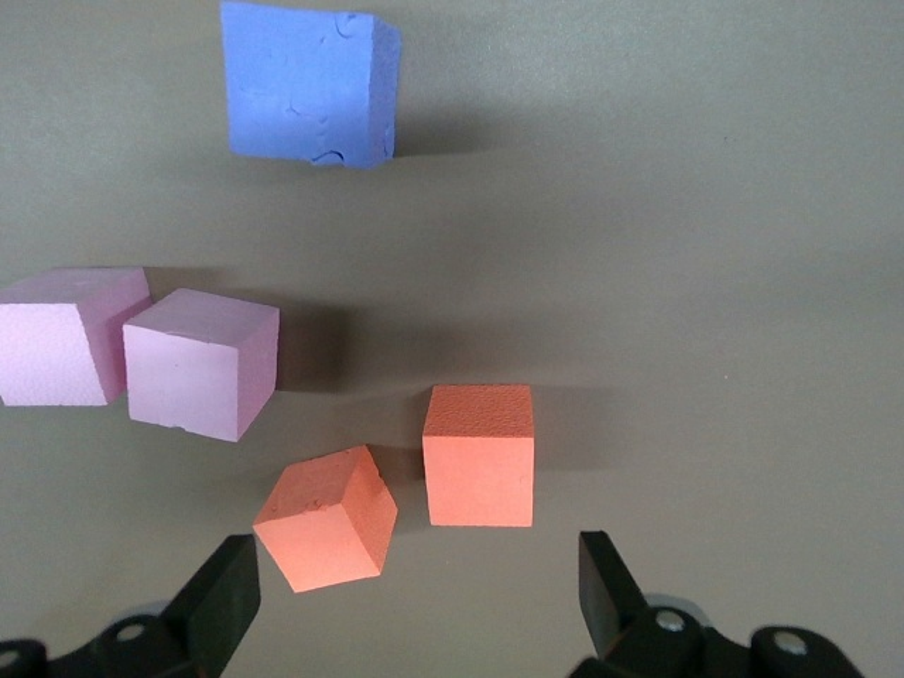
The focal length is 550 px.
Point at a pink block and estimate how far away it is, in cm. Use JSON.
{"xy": [64, 317], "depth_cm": 27.3}
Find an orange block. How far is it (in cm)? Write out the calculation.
Pixel: (325, 523)
Opposite edges: (310, 461), (342, 581)
Size in the image = √((342 − 310)² + (581 − 461)²) = 124 px
Actual size ≈ 7.9 cm
Distance = focal length × actual size / size in the image = 550 × 7.9 / 124 = 35.0 cm
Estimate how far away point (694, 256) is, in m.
0.30
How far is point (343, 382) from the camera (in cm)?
34.8
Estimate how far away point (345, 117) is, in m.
0.23
